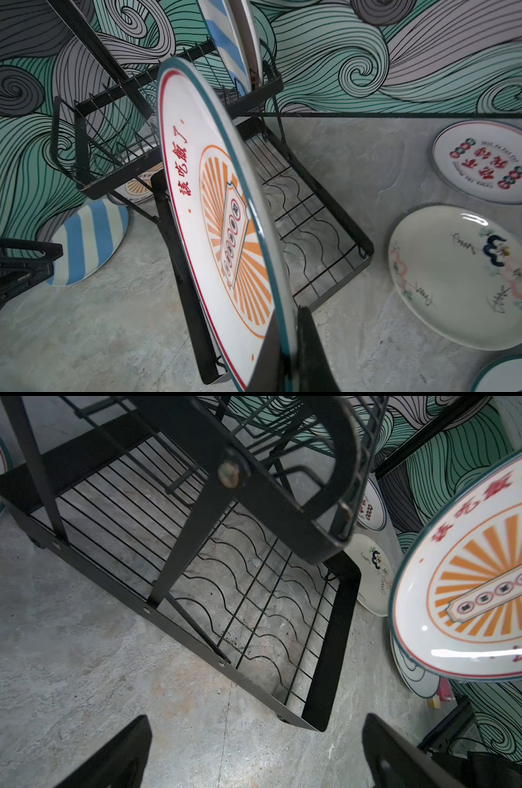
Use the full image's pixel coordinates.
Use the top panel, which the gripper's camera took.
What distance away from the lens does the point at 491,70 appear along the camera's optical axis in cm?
39.8

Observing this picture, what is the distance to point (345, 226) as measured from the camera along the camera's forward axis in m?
0.369

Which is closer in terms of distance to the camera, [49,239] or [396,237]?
[396,237]

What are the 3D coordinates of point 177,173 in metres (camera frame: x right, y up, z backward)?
(-0.072, 0.019, -0.207)

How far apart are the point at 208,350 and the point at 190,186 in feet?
0.830

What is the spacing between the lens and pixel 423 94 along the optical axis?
48.4 cm

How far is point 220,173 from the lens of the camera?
0.142 metres

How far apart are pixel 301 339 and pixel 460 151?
1.769ft

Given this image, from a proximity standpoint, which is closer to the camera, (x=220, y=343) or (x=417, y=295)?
(x=220, y=343)

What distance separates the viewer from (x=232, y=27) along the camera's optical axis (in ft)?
0.757

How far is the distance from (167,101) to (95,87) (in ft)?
2.404

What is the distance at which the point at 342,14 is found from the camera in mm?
429

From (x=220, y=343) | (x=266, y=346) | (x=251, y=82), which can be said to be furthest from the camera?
(x=251, y=82)

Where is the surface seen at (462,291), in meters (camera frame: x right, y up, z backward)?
(0.301, -0.134, -0.292)

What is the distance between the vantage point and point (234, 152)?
0.070 m

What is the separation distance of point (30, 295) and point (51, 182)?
0.258 m

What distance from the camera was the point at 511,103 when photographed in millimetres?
426
